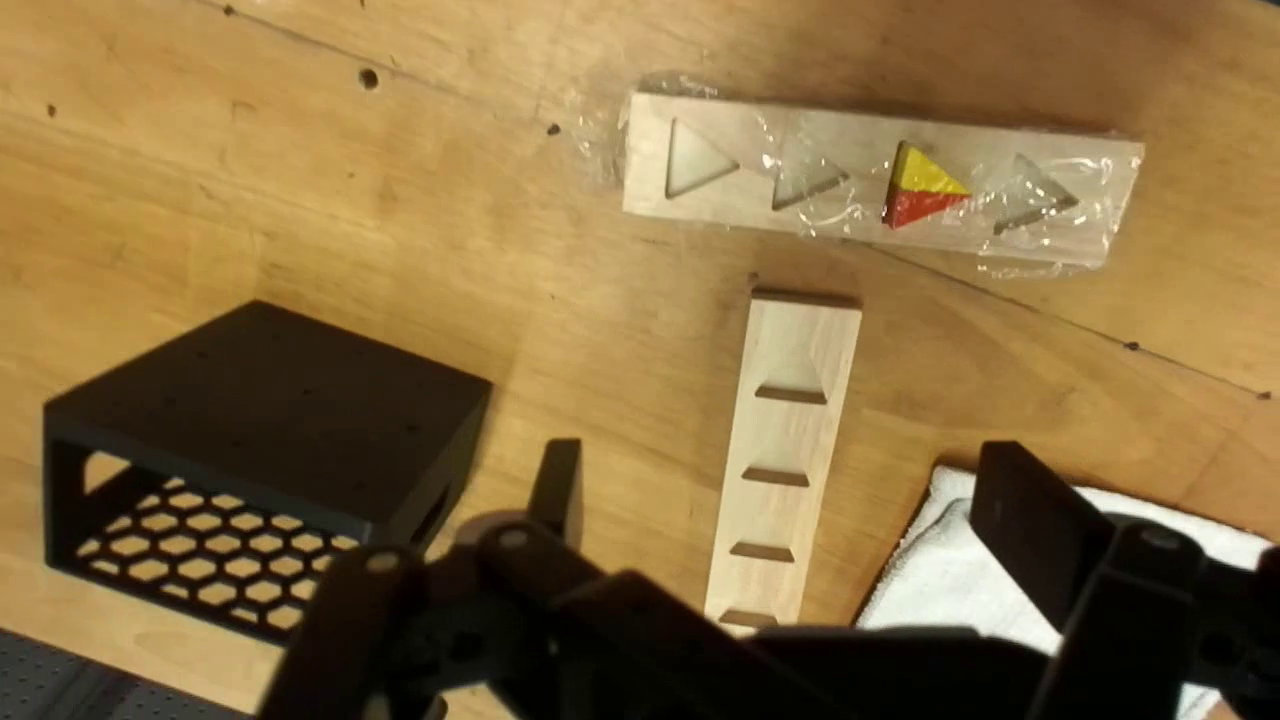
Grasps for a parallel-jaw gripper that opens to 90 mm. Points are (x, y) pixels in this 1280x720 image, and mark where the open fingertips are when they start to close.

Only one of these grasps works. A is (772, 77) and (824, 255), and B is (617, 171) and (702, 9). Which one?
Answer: A

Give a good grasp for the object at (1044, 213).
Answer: [[850, 260], [886, 86]]

